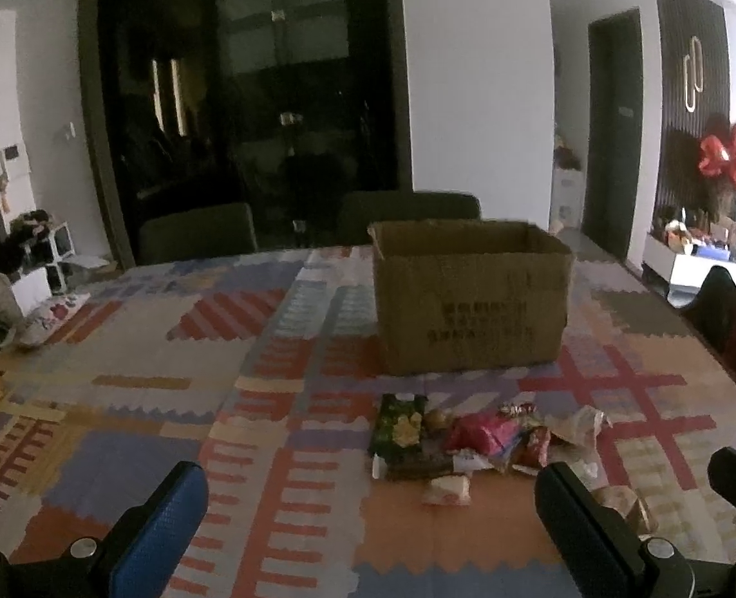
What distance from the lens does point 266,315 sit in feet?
2.15

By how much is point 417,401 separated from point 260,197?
159.6cm

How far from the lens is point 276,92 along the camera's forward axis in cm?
155.4

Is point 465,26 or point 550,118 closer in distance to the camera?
point 465,26

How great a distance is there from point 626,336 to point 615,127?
125.25 inches

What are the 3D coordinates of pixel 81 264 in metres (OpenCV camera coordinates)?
(-1.526, -0.242, 1.716)

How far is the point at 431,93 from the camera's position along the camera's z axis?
1.42 m

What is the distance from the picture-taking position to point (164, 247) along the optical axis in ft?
3.40

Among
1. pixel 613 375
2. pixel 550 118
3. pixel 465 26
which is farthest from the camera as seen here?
pixel 550 118

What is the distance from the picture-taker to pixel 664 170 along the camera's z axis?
6.681 ft

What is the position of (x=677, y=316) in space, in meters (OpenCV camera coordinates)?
(0.577, 0.010, 0.574)

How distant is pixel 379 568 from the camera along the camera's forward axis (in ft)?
0.84

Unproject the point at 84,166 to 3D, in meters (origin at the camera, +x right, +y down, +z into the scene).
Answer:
(-1.476, -0.757, 1.611)

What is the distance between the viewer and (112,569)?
0.05 metres

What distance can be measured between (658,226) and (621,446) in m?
2.57

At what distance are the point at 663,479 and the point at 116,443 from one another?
0.62 metres

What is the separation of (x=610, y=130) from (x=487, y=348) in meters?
3.45

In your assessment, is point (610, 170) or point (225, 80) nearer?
point (225, 80)

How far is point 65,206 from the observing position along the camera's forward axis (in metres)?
1.70

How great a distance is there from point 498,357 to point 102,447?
0.51m

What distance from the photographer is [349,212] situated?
1.00 metres

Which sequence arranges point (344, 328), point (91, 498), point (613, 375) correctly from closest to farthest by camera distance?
point (91, 498)
point (613, 375)
point (344, 328)

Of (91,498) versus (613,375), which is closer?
(91,498)
